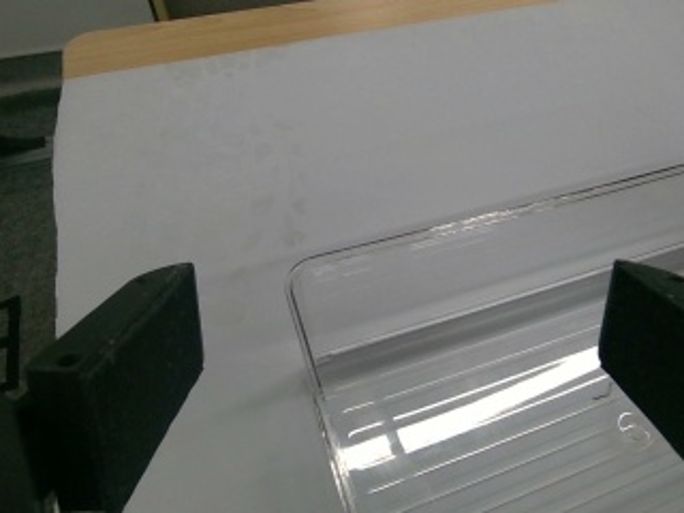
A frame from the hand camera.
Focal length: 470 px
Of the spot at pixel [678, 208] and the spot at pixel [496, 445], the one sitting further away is the spot at pixel [678, 208].
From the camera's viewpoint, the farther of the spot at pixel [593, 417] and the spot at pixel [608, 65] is the spot at pixel [608, 65].
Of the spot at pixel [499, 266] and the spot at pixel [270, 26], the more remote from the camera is the spot at pixel [270, 26].
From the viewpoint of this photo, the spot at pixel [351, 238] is 25.4 centimeters away.
